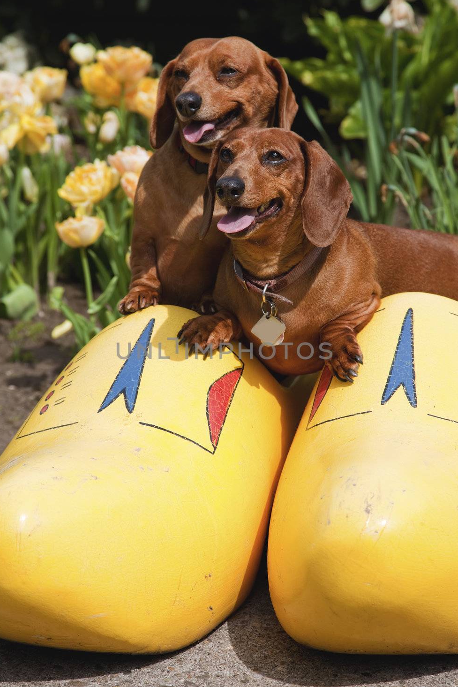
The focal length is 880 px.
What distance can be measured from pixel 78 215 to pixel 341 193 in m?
1.40

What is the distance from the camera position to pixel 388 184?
383 cm

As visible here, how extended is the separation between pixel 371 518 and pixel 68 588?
0.66 m

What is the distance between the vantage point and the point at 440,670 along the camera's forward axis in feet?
6.60

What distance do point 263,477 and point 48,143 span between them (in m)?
2.43

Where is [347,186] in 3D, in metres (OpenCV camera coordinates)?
(0.31, -0.41, 2.32)

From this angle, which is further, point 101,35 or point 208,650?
point 101,35

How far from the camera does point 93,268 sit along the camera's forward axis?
4.48 m

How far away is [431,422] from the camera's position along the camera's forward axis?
7.05 ft

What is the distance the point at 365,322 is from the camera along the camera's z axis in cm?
248

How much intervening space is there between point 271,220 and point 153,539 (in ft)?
2.73

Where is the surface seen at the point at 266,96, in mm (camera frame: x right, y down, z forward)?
(108, -708, 2542)

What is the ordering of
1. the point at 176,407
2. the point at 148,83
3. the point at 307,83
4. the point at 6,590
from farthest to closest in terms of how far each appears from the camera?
the point at 307,83
the point at 148,83
the point at 176,407
the point at 6,590

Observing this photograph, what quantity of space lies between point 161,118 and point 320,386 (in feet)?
3.14

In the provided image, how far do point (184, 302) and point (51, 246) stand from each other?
63.0 inches

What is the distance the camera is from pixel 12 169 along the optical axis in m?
4.44

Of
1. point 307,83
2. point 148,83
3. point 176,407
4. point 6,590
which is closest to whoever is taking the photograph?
point 6,590

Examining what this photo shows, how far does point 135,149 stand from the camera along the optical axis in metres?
3.44

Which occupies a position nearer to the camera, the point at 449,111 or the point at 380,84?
the point at 380,84

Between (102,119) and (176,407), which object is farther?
(102,119)

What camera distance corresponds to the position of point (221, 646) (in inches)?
84.7

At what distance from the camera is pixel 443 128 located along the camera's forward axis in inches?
198

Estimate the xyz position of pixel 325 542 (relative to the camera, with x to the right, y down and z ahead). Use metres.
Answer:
(0.21, 0.43, 1.91)
